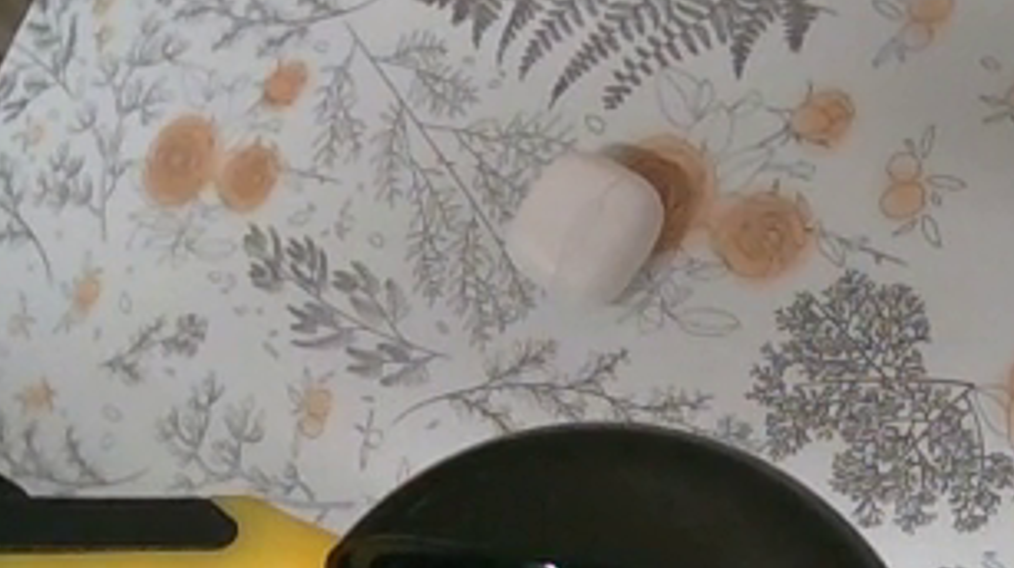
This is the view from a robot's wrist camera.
Question: If a depth image from this camera shows near things brighter, would the lid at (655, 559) appear darker than the small white block at (589, 226)? Answer in JSON.
Answer: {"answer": "no"}

Question: Discarding the one that sits lower in the picture, which of the small white block at (589, 226) or the lid is kept? Answer in JSON.
Answer: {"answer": "the small white block"}

